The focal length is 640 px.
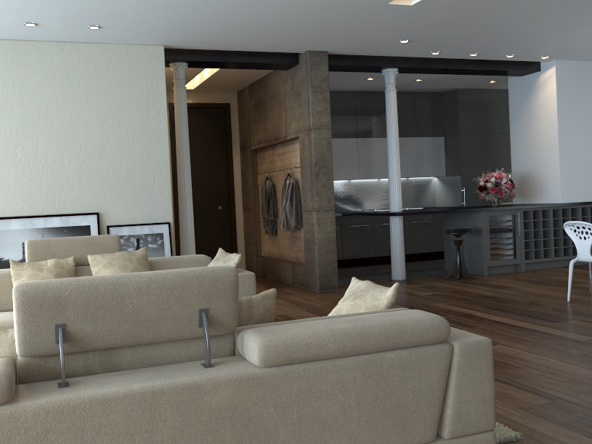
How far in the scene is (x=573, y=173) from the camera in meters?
9.54

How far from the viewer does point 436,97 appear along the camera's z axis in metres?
11.8

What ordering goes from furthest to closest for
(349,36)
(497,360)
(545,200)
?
(545,200)
(349,36)
(497,360)

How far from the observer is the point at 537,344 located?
497 cm

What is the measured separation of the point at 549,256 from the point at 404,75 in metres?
3.43

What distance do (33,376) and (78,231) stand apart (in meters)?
4.88

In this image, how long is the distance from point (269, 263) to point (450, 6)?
4.66 metres

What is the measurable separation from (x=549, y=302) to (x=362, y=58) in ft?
12.7

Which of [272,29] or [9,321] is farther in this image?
[272,29]

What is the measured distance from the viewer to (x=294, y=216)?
8.56 m

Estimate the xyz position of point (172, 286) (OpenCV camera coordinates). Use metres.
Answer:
(-0.44, 0.23, 2.29)

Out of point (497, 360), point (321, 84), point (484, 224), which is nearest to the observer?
point (497, 360)

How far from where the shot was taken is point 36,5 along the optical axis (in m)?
5.56

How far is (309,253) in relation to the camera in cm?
821

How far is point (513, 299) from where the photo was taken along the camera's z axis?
698cm

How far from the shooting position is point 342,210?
37.8 ft

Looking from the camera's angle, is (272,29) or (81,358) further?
(272,29)

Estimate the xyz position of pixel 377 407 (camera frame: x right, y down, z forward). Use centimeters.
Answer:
(30, 69, 243)

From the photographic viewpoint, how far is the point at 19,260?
6594mm

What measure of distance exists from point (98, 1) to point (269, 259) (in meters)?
4.95

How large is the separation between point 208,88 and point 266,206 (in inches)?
83.1

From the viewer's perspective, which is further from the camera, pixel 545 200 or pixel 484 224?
pixel 545 200

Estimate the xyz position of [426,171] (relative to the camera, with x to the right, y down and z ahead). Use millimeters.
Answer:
(2344, -907, 11742)
